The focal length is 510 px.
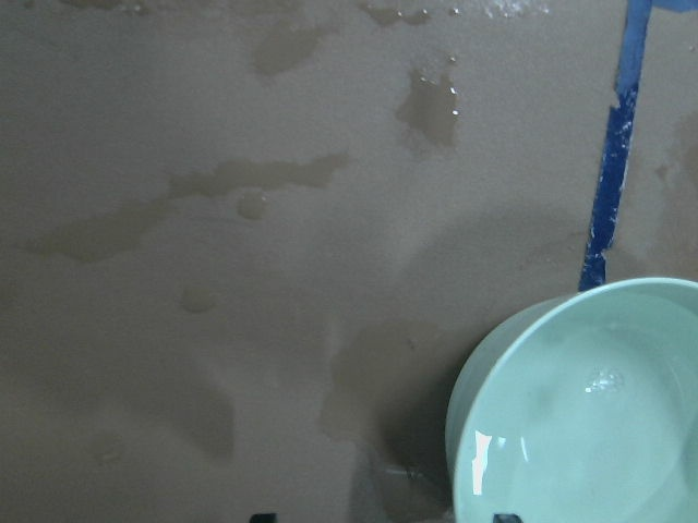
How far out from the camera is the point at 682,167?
0.195m

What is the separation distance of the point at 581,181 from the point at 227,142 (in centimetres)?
13.1

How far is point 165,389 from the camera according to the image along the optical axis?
0.577ft

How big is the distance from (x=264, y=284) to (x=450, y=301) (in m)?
0.068

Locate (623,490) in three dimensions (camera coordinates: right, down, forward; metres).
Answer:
(0.101, 0.084, 0.187)

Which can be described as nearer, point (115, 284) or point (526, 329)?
point (526, 329)

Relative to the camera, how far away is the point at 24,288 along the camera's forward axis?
0.552 ft

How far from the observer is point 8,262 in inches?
6.59

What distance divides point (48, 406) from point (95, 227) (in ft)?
0.207

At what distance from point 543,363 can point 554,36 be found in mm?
120

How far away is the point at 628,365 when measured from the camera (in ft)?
0.608

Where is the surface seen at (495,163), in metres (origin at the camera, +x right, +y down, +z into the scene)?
(0.054, -0.037, 0.186)

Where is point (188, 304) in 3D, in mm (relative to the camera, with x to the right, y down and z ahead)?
(-56, 14, 175)

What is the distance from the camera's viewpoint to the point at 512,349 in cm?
14.4

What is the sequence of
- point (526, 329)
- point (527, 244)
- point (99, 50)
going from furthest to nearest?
point (527, 244)
point (99, 50)
point (526, 329)

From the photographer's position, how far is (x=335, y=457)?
18.4cm

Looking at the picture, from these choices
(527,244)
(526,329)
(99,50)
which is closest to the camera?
(526,329)

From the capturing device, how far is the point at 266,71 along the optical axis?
0.175 m

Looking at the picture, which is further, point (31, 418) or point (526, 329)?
point (31, 418)

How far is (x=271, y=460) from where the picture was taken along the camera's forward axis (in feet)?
0.596

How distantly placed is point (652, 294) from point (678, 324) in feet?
0.071

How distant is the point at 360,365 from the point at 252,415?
0.138 feet

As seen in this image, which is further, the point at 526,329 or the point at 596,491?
the point at 596,491
